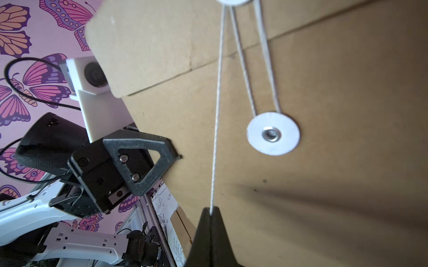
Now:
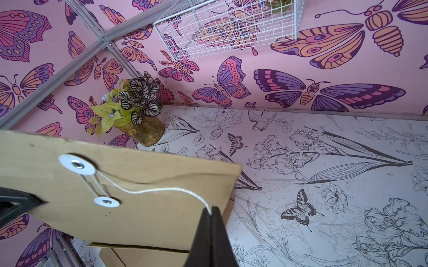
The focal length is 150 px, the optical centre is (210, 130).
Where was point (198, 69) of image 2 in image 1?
hidden
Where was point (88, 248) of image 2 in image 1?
[163, 210]
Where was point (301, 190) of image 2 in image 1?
out of view
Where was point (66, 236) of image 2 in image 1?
[148, 194]
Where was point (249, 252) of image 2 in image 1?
out of view
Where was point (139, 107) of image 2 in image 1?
hidden
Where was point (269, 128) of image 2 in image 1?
hidden
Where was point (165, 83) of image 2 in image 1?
hidden
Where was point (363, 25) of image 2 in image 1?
out of view
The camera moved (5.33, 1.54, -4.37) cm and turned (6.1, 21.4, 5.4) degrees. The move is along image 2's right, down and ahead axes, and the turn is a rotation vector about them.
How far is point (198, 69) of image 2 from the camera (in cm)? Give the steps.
In image 1: hidden, so can't triangulate
Depth ~ 61.2 cm
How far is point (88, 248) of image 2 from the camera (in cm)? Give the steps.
In image 1: (163, 210)
Lens distortion: small, but non-square pixels can throw off triangulation
Depth ~ 55.4 cm
